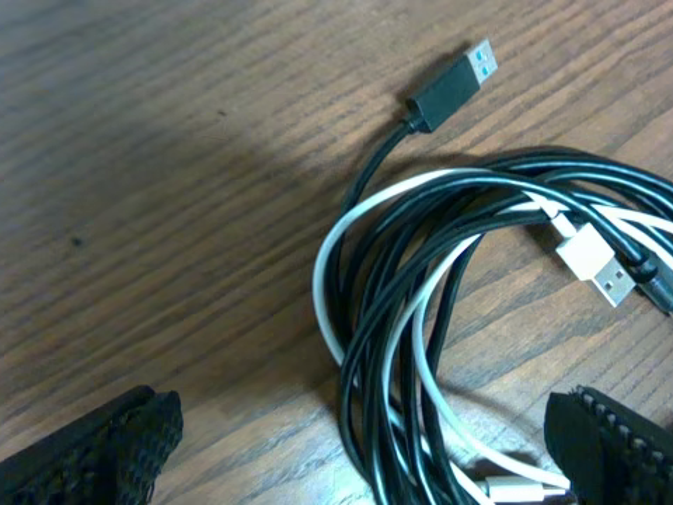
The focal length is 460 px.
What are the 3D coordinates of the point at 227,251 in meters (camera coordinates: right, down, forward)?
(-0.036, 0.000, 0.154)

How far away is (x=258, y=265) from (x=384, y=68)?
0.09m

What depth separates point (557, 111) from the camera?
0.17 meters

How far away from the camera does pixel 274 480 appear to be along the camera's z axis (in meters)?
0.14

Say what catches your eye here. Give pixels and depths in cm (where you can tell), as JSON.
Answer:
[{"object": "black cable", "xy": [377, 349]}, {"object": "white plug", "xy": [599, 267], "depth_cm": 14.1}, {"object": "white cable", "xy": [323, 281]}, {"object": "black USB plug", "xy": [454, 84], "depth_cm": 16.0}]

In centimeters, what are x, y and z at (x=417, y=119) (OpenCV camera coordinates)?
(2.8, -4.6, 15.8)

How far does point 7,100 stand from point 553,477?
8.52 inches

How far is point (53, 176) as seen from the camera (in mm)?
154

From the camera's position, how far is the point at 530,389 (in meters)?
0.15

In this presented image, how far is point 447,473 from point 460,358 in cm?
3.7

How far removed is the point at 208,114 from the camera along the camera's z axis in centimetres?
16.0

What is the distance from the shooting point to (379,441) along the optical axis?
0.14m

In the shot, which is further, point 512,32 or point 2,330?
point 512,32

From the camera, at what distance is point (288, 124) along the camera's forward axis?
6.37 inches

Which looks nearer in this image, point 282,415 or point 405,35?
point 282,415

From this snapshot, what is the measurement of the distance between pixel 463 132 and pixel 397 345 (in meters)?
0.08

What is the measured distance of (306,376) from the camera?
150 millimetres
